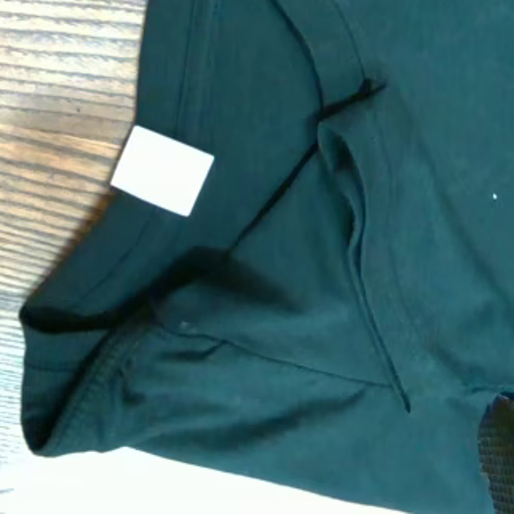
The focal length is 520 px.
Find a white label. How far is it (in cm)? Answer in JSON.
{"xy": [162, 171], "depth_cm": 21.7}
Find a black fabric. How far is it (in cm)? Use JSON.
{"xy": [458, 240], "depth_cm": 23.8}
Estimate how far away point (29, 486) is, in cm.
25.8
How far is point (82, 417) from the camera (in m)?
0.228
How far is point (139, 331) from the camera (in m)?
0.230
